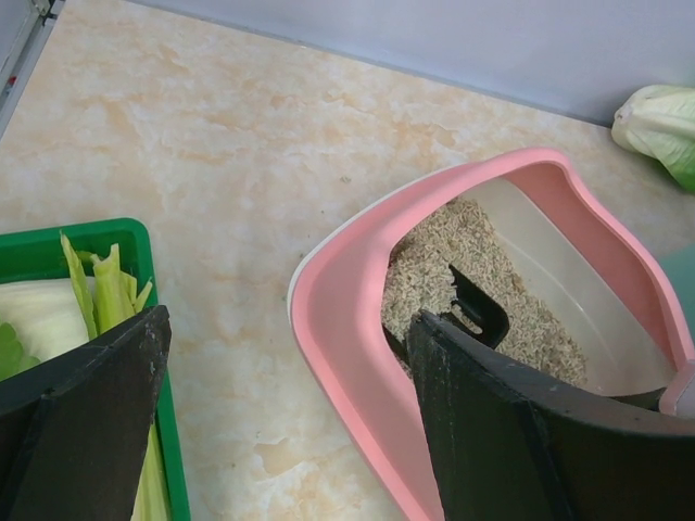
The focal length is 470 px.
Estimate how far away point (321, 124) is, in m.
0.531
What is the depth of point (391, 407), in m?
0.299
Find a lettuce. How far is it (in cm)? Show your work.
Location: (685, 130)
Opposite edges: (673, 178), (676, 85)
Size in pixels = sqrt((676 - 673)**2 + (178 - 85)**2) = 93 px
Real size ~ 10.5 cm
Depth = focal length * real size / size in pixels = 470 * 10.5 / 93 = 53.1 cm
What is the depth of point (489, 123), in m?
0.572
